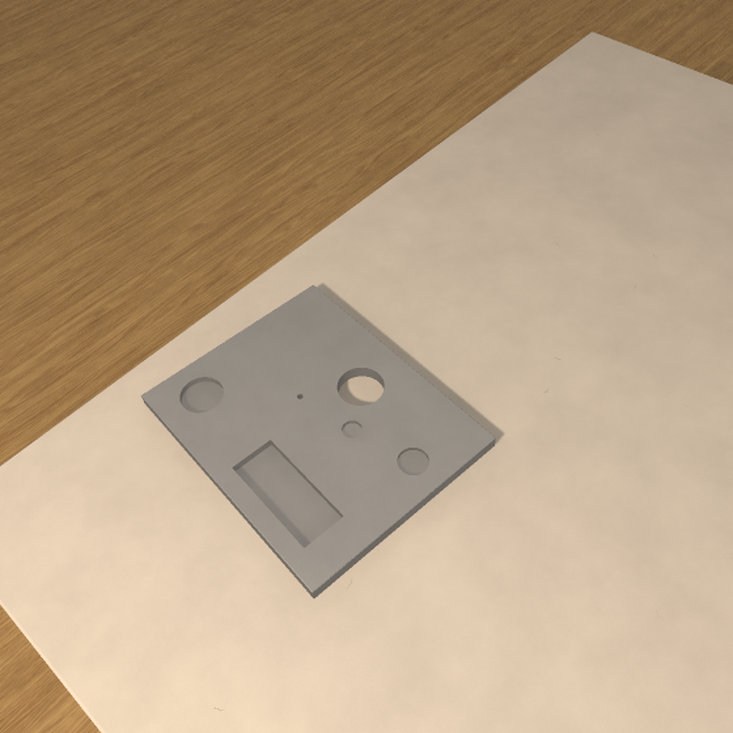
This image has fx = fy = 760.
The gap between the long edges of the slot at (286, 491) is 3.5 centimeters.
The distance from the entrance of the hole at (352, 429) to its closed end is 0.4 centimeters.
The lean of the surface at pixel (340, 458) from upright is 90°.
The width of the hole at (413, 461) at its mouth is 2.3 centimeters.
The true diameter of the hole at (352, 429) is 1.5 centimeters.
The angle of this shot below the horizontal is 52°.
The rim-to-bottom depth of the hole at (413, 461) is 0.4 centimeters.
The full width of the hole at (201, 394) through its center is 3.4 centimeters.
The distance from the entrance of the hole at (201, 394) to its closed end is 0.6 centimeters.
